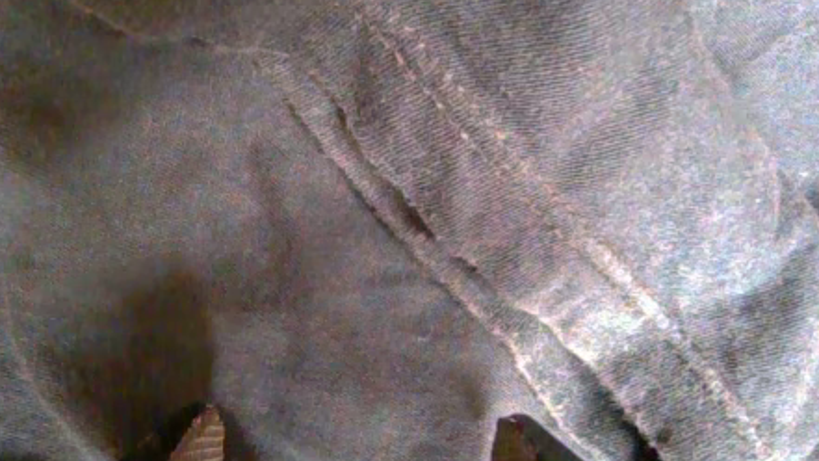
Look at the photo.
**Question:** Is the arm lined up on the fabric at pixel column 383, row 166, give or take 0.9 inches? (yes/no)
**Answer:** no

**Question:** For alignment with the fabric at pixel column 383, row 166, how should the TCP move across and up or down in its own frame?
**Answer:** 0.5 centimetres to the right and 3.5 centimetres up

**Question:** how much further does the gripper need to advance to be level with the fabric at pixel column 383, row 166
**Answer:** 2.8 centimetres

